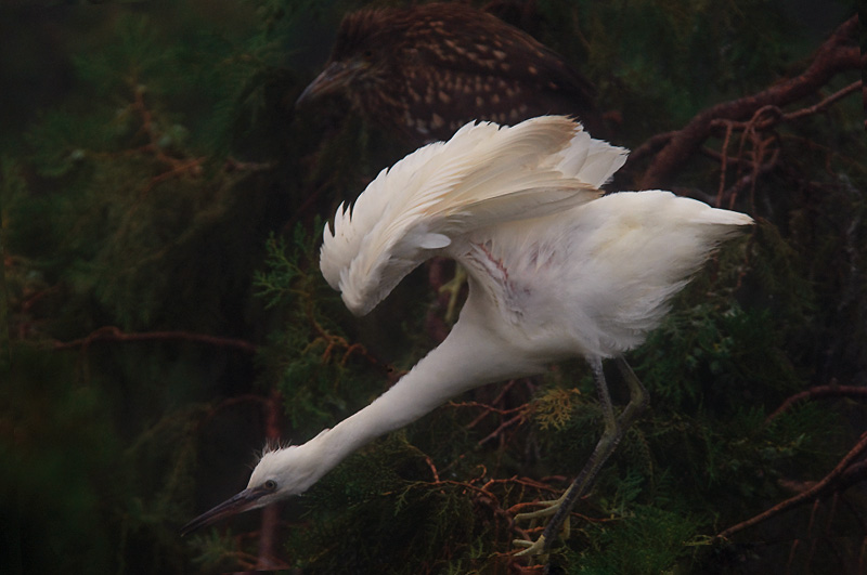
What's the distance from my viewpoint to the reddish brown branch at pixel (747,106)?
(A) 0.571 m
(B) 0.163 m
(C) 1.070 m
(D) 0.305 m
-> C
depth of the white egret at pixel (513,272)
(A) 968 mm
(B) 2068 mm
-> A
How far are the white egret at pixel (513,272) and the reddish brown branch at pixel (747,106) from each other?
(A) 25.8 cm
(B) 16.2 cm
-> A
